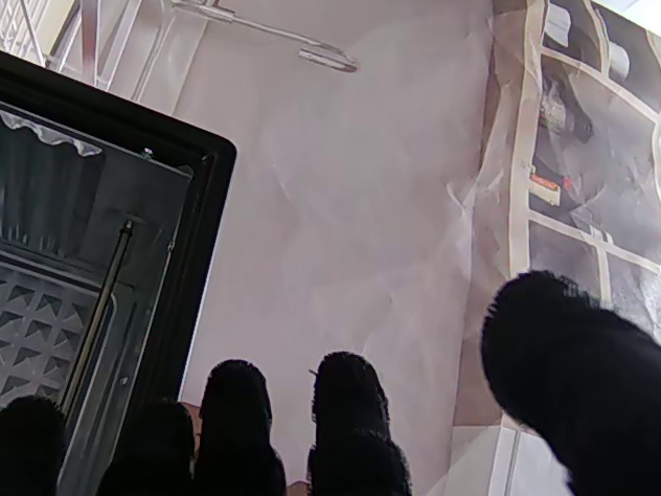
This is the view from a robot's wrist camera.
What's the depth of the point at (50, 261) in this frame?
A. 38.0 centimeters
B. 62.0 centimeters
A
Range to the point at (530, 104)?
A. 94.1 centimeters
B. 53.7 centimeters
A
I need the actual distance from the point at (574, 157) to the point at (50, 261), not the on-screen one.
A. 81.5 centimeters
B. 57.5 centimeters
A
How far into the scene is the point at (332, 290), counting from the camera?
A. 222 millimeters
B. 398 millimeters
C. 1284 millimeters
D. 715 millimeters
D
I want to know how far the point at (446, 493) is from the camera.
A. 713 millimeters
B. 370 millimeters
A
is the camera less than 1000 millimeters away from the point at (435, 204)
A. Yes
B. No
A
